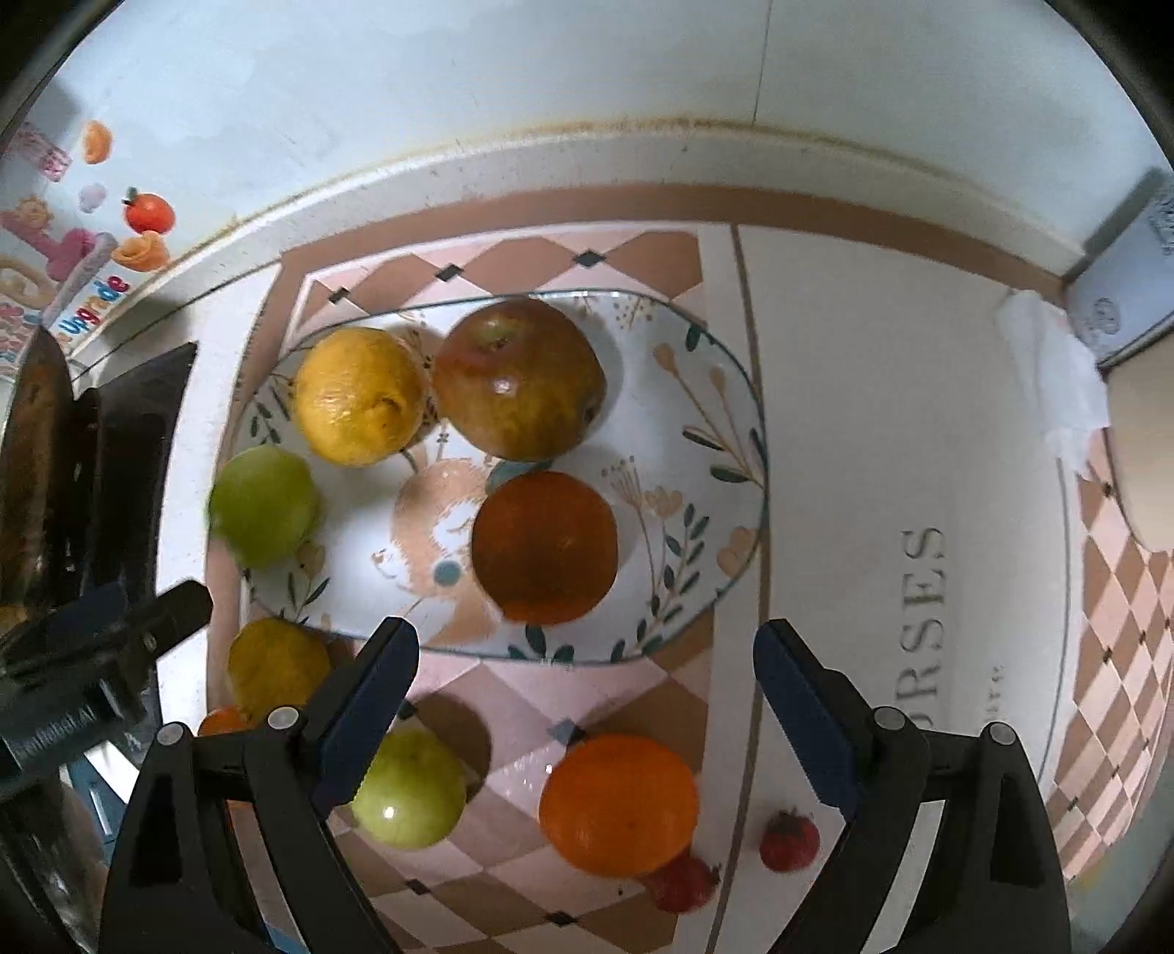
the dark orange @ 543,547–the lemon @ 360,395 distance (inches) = 3.7
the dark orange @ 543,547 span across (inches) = 1.9
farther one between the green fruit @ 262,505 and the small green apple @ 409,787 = green fruit
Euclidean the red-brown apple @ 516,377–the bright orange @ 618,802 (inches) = 5.9
